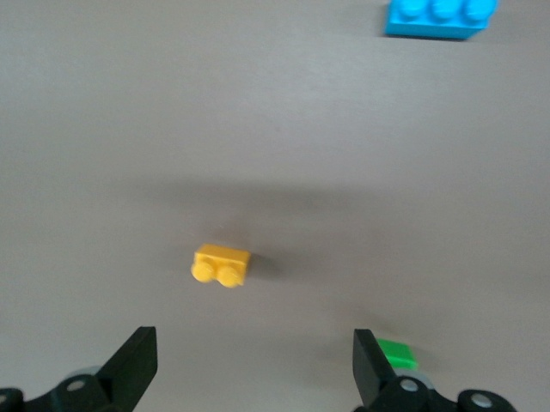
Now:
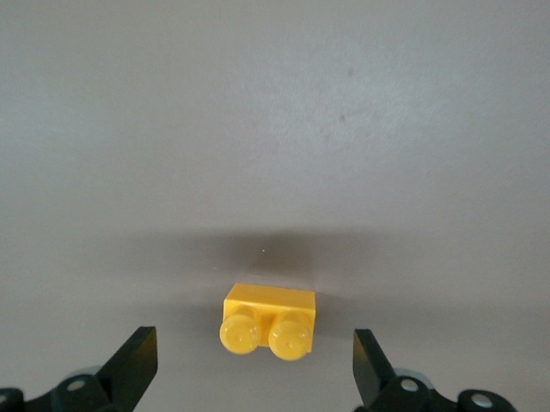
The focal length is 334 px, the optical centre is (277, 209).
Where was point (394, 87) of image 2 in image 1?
[301, 142]
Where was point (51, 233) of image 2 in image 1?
[97, 207]
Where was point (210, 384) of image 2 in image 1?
[188, 300]
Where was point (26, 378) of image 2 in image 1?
[80, 288]
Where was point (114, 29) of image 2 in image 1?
[139, 90]
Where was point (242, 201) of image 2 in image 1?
[211, 198]
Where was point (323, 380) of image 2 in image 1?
[252, 301]
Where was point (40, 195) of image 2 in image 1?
[91, 184]
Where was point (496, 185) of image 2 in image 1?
[354, 202]
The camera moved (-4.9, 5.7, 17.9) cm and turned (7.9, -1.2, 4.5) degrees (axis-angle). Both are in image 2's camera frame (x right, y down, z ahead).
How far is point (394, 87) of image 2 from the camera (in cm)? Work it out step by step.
Same point in image 1: (301, 142)
Lens distortion: small
Without the rotation = (301, 142) rotated by (-7.9, 1.2, -4.5) degrees = (304, 187)
Parallax in y = 187 − 87 = 100 px
Pixels from centre = 187 − 209 = -22 px
Depth = (focal length × move down − pixels from centre × move ahead) ÷ parallax = (334 × 5.7 − (-22) × 17.9) ÷ 100 = (1903.8 − (-393.8)) ÷ 100 = 2297.6 ÷ 100 = 23.0 cm
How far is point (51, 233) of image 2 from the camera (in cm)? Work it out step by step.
Same point in image 1: (97, 207)
Lens distortion: small
Without the rotation = (97, 207) rotated by (-7.9, 1.2, -4.5) degrees = (106, 267)
Parallax in x = 106 − 51 = 55 px
Pixels from centre = 106 − 277 = -171 px
Depth = (focal length × move right − pixels from centre × move ahead) ÷ parallax = (334 × (-4.9) − (-171) × 17.9) ÷ 55 = (-1636.6 − (-3060.9)) ÷ 55 = 1424.3 ÷ 55 = 25.9 cm
